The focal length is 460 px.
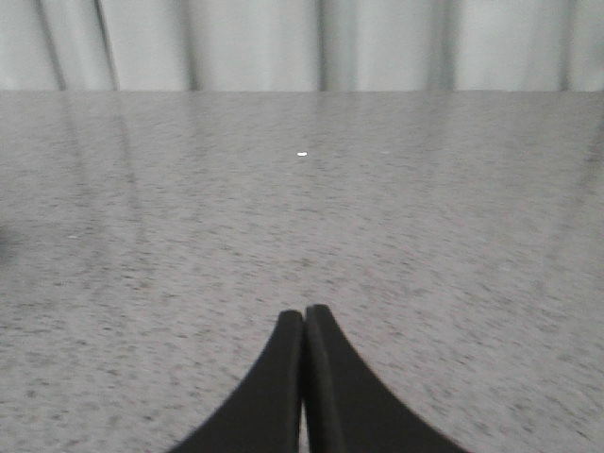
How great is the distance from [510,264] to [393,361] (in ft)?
0.344

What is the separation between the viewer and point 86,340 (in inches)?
8.52

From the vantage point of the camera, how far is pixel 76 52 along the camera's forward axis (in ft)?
1.981

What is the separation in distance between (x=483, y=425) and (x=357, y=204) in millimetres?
179

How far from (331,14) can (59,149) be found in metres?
0.340

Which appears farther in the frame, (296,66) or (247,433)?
(296,66)

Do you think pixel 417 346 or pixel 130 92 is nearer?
pixel 417 346

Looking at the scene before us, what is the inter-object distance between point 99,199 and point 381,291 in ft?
0.724

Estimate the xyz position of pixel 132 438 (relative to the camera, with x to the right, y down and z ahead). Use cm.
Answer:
(-6.4, 8.2, 17.2)

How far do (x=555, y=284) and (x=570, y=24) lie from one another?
0.414 meters

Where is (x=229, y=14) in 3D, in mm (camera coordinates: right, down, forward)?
(-92, -245, 564)

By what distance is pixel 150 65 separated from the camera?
0.598m

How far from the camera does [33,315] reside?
232 mm

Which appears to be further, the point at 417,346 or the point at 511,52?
the point at 511,52

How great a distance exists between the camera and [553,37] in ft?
1.747

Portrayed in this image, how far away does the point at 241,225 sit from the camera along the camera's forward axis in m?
0.306

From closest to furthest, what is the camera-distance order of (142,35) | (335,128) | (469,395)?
(469,395), (335,128), (142,35)

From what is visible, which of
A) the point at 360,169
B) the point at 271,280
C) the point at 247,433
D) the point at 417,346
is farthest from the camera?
the point at 360,169

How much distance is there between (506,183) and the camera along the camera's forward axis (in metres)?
0.352

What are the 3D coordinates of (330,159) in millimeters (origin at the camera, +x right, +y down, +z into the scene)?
(22, -49, 398)

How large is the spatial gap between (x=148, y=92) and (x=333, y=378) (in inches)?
22.84

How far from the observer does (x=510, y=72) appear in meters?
0.558

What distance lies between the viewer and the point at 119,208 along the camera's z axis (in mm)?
330
